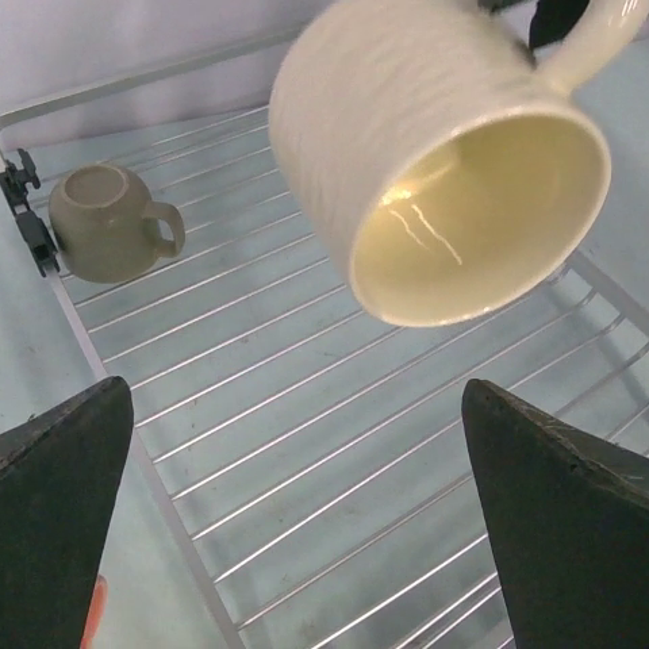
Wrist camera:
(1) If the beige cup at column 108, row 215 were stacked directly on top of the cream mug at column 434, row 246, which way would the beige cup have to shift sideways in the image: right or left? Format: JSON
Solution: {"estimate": "right"}
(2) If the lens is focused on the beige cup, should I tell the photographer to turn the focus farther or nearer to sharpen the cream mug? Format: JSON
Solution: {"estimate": "nearer"}
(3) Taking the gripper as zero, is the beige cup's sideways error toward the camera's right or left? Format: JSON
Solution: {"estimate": "left"}
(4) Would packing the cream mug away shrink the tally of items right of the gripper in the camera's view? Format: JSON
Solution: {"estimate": "yes"}
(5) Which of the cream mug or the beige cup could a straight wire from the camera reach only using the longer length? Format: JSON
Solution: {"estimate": "the beige cup"}
